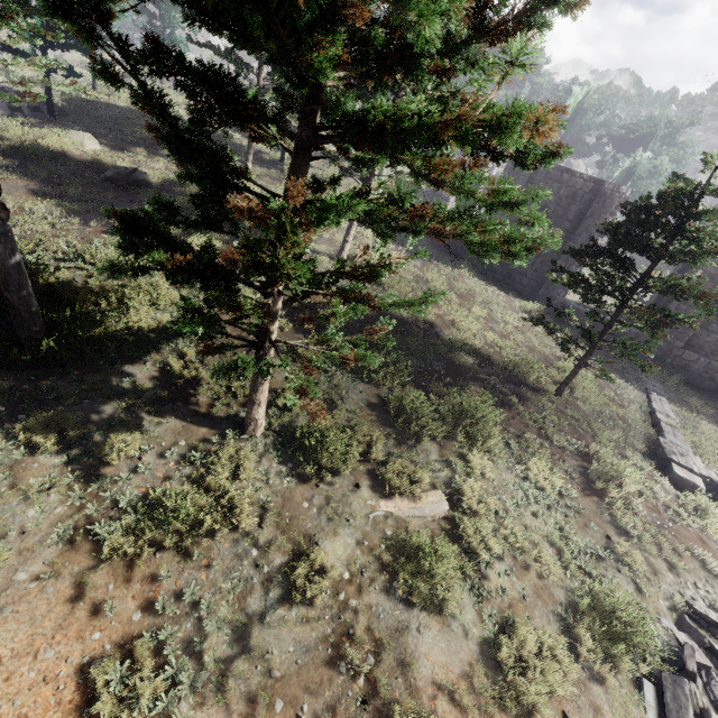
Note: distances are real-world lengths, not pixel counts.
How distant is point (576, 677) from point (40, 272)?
14.5 meters

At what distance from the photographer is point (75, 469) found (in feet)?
19.1

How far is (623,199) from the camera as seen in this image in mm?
17188

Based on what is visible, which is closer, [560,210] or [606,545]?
[606,545]

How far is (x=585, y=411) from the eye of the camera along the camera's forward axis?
42.4 ft

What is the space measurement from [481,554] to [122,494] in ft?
21.3

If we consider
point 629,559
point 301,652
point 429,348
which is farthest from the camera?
point 429,348

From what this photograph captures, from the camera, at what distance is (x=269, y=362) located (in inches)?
214

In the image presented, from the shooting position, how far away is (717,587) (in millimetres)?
8422

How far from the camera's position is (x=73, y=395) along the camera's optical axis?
21.9 ft

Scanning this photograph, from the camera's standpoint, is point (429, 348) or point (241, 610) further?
point (429, 348)

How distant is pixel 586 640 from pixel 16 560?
29.5ft

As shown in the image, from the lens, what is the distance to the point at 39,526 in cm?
501

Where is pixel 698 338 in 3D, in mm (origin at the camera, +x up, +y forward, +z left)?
(1052, 18203, -17208)

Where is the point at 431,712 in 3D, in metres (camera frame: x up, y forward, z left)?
(-4.55, 4.62, -0.93)

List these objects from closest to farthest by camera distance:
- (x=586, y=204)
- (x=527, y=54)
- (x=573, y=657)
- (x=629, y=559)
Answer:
1. (x=527, y=54)
2. (x=573, y=657)
3. (x=629, y=559)
4. (x=586, y=204)

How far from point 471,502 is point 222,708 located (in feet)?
17.6

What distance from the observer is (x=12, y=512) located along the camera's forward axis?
5066 mm

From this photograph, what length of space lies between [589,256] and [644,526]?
746cm

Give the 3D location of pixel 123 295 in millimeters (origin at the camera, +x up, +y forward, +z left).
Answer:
(1651, 9352, 6122)

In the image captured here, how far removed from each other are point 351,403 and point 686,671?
26.0 ft

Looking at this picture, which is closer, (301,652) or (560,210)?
(301,652)

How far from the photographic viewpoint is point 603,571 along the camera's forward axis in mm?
7914
